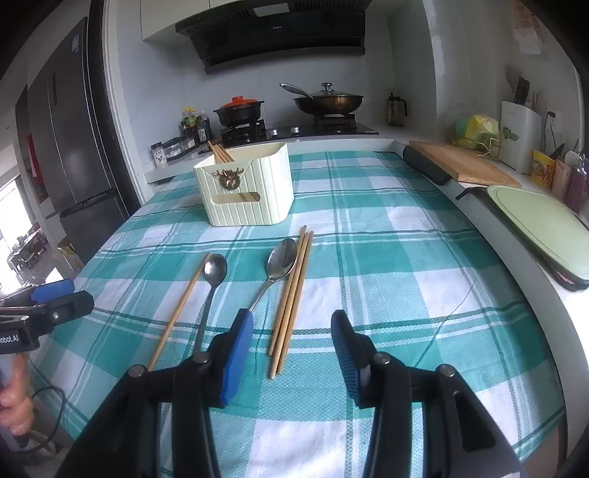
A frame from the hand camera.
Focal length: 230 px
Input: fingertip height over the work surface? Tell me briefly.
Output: I'd estimate 9.8 cm.
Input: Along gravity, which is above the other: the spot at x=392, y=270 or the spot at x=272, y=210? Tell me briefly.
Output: It's the spot at x=272, y=210.
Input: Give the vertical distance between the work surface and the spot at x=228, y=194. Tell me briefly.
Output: It's 6.5 cm up.
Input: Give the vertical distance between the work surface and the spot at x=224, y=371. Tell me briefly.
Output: It's 13.3 cm up.
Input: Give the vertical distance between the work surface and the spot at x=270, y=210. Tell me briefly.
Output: It's 2.9 cm up.
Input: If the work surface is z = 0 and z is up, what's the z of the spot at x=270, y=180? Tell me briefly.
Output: Its height is 8.3 cm.
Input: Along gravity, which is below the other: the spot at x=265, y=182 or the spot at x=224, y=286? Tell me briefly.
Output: It's the spot at x=224, y=286.
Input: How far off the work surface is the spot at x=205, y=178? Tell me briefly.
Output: Its height is 10.2 cm.
